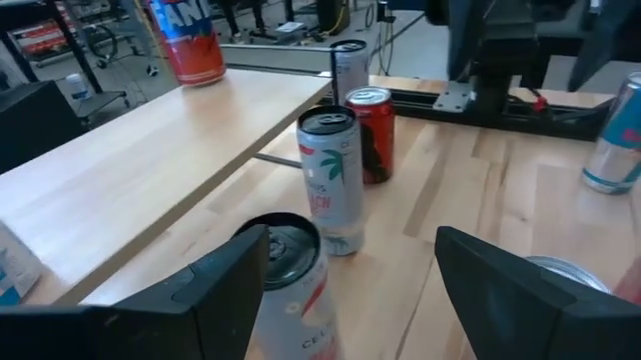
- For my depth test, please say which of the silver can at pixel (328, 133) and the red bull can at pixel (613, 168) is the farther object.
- the red bull can
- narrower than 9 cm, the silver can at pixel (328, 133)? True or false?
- true
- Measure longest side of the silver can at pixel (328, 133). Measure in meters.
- 0.158 m
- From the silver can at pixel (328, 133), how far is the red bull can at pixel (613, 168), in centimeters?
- 35.1 cm
